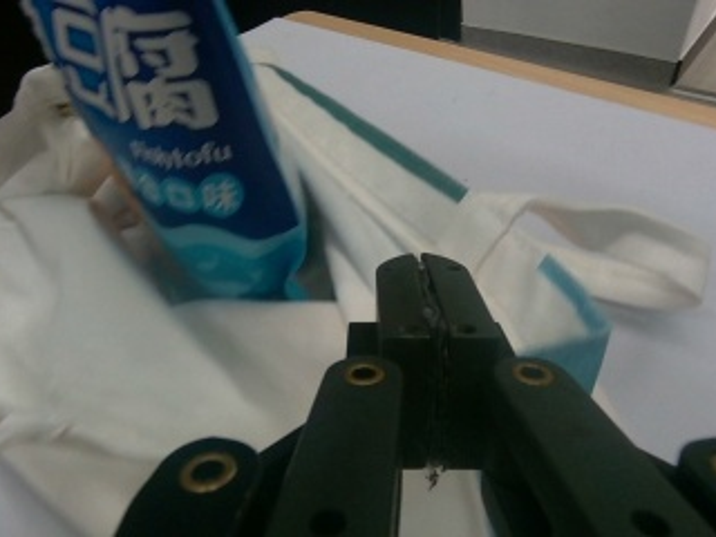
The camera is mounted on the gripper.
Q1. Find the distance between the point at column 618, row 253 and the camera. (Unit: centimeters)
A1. 21.3 cm

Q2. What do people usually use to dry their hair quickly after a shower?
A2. A hair dryer

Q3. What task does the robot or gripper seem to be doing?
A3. It seems to be putting a snack into a cloth bag or taking it out.

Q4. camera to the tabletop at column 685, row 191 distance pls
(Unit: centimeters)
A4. 27.5 cm

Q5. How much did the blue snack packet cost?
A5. The photo can't show that.

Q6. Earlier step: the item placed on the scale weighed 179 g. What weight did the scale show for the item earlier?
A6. 179 g

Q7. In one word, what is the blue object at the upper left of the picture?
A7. Packet

